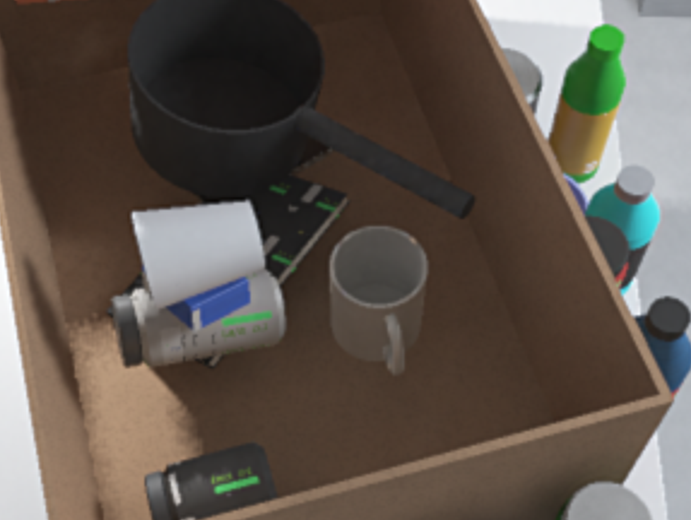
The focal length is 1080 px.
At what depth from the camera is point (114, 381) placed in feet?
3.095

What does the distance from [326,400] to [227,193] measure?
0.207 m

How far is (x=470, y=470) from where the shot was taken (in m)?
0.694

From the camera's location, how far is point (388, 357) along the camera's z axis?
36.49 inches

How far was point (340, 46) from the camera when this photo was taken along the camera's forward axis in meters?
1.160

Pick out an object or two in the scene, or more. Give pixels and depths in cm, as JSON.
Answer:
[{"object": "mug", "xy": [379, 280], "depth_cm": 98.8}]

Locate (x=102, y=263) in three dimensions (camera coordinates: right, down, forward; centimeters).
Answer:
(-22.7, 0.4, 101.1)

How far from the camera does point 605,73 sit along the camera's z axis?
3.124ft

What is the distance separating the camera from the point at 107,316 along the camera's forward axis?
98.0 cm

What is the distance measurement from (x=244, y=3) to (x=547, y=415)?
1.509 feet

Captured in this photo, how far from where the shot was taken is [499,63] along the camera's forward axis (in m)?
0.854

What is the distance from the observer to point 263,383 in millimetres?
942

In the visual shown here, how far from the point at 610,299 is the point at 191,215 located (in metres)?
0.301

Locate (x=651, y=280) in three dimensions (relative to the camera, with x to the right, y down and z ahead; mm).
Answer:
(523, 36, 1872)
